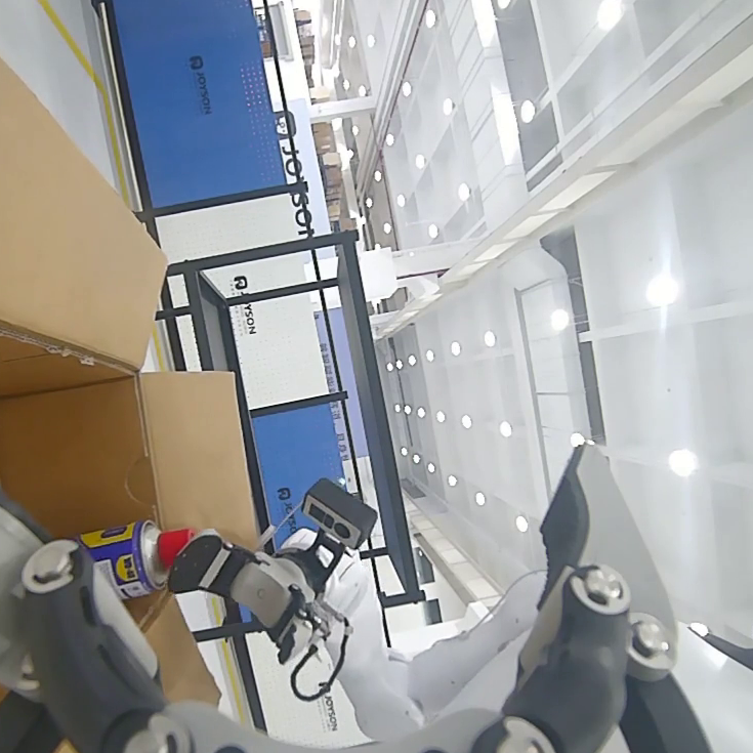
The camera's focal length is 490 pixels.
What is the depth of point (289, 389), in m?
3.372
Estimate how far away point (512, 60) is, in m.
4.254
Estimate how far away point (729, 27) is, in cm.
300.0
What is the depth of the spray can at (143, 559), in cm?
43.8
